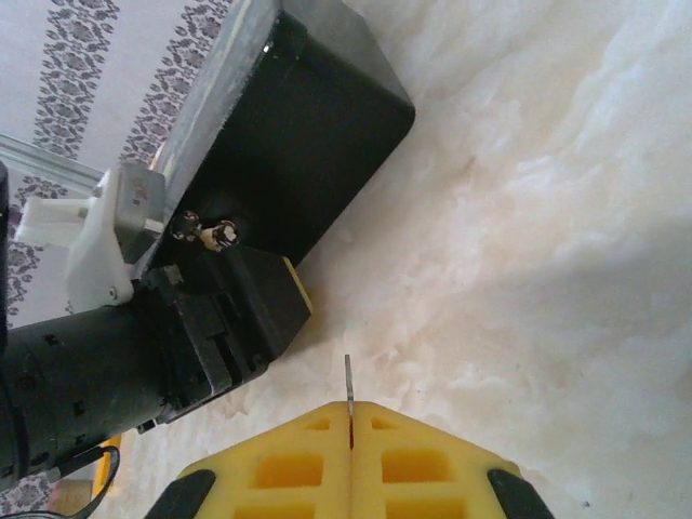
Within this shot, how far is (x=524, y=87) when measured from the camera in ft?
0.559

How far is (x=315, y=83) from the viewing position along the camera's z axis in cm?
19.4

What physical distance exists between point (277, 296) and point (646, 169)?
0.159 metres

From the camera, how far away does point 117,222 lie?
0.206 meters

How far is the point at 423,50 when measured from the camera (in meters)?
0.241

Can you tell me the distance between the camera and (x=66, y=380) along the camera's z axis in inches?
6.05

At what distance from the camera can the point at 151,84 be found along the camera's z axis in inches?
24.57

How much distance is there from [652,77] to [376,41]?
8.07 inches

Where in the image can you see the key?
(348,378)

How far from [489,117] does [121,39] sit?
1.872ft

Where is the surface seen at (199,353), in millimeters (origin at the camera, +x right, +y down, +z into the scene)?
(-60, 37, 174)

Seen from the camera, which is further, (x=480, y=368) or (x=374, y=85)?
(x=374, y=85)

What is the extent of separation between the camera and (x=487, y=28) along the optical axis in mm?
202

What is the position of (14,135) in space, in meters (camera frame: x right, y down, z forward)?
(-0.588, -0.228, 0.746)

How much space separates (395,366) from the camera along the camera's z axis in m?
0.182

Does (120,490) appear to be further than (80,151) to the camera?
No

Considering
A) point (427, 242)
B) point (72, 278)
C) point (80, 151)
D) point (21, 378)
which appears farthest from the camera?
point (80, 151)

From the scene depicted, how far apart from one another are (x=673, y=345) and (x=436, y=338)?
0.079 metres
